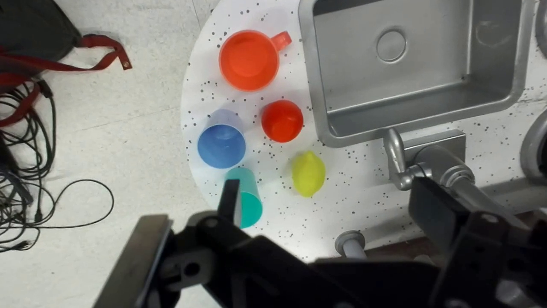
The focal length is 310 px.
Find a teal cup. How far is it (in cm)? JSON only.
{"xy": [248, 176], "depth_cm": 36.6}
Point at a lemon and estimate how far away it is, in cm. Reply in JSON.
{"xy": [308, 166], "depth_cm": 35.6}
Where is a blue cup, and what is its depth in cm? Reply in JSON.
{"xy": [221, 141], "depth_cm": 30.0}
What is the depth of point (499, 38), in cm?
36.9
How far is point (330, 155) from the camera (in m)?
0.39
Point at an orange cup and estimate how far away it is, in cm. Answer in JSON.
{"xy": [249, 50], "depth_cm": 31.0}
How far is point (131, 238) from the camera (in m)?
0.10
